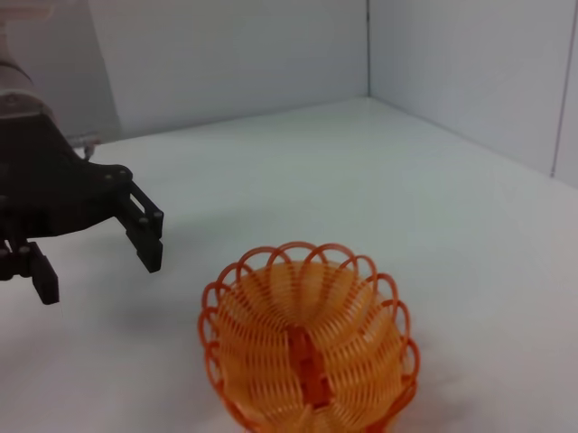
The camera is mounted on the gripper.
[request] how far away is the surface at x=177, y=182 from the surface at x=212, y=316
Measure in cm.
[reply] approximately 31.6 cm
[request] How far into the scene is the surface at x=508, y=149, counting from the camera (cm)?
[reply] approximately 60.7 cm
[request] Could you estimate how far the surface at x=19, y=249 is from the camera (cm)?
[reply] approximately 32.7 cm
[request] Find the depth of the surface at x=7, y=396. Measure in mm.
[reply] approximately 345 mm
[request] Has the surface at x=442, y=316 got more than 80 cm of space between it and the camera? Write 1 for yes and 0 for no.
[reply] 0
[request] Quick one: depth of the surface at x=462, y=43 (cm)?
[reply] approximately 63.2 cm
